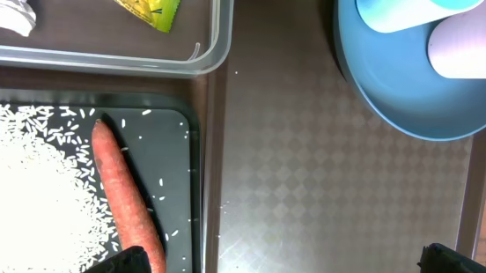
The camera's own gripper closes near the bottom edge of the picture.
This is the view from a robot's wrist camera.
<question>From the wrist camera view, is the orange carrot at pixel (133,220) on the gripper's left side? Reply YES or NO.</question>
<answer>YES</answer>
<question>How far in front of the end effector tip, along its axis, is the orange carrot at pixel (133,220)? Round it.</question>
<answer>About 10cm along the axis.</answer>
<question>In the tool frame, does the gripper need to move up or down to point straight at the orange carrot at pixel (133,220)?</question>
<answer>Move the gripper down.</answer>
